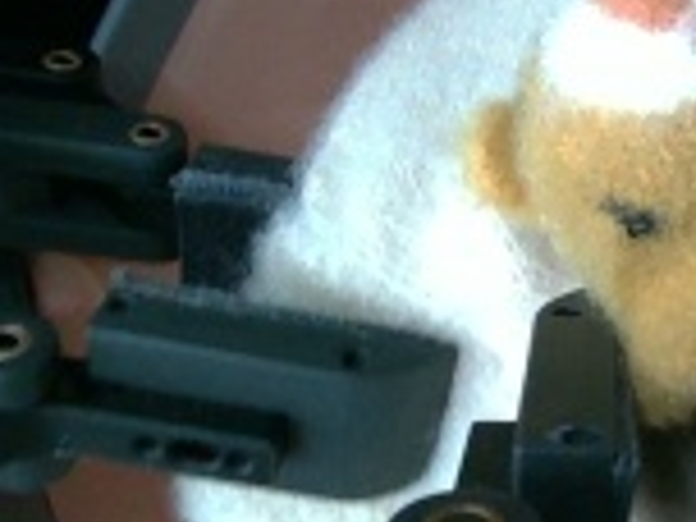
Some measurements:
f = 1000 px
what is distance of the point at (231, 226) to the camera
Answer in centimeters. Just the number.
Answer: 14.6
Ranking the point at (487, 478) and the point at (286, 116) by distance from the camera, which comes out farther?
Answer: point at (286, 116)
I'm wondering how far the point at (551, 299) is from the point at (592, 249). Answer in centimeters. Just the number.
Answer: 1.0
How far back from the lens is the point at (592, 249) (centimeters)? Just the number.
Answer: 10.4
